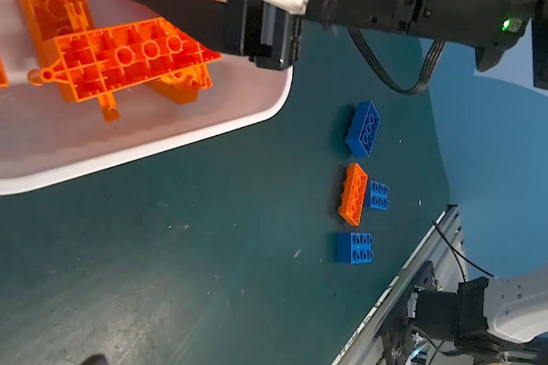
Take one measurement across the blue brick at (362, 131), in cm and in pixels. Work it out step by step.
Actual span ≈ 7.0 cm
Edges: (355, 156), (371, 102)
Apparent span = sqrt((371 - 355)^2 + (156 - 102)^2) = 56 px
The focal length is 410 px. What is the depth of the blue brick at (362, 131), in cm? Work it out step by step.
Depth = focal length * actual span / apparent span = 410 * 7.0 / 56 = 51.2 cm
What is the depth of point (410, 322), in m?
0.583
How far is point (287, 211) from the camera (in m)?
0.399
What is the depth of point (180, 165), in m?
0.301
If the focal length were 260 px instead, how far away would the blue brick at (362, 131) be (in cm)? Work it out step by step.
Depth = focal length * actual span / apparent span = 260 * 7.0 / 56 = 32.5 cm
